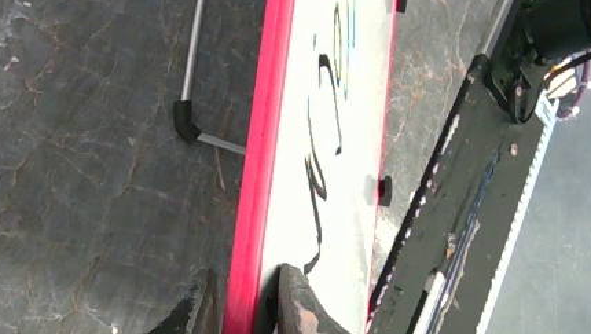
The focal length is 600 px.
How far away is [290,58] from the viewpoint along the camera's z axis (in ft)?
0.453

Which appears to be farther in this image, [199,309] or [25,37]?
[25,37]

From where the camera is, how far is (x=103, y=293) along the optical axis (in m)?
0.311

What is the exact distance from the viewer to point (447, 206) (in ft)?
1.674

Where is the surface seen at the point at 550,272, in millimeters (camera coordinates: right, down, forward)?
(252, 106, 601)

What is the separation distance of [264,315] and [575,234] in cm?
60.2

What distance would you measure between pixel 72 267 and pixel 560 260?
0.500 meters

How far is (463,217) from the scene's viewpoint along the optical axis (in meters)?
0.522

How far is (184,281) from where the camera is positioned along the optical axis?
1.128ft

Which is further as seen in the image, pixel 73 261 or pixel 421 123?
pixel 421 123

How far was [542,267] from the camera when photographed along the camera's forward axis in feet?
1.945

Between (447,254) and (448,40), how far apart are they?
0.190m

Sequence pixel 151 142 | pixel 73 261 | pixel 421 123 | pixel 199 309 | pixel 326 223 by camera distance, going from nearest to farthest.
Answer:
pixel 199 309, pixel 326 223, pixel 73 261, pixel 151 142, pixel 421 123

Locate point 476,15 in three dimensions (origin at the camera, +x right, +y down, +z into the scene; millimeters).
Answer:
(167, -140, 577)

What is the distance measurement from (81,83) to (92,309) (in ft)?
0.404

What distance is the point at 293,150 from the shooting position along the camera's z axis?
0.479 feet

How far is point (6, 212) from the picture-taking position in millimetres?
285

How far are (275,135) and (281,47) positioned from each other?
2.0 cm

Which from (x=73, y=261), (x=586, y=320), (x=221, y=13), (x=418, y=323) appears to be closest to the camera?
(x=73, y=261)

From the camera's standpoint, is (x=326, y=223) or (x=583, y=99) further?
(x=583, y=99)

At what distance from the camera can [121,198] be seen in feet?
1.068

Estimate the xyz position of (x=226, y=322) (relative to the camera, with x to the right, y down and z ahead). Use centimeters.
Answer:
(-1.4, 3.1, 11.6)

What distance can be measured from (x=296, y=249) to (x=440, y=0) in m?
0.442
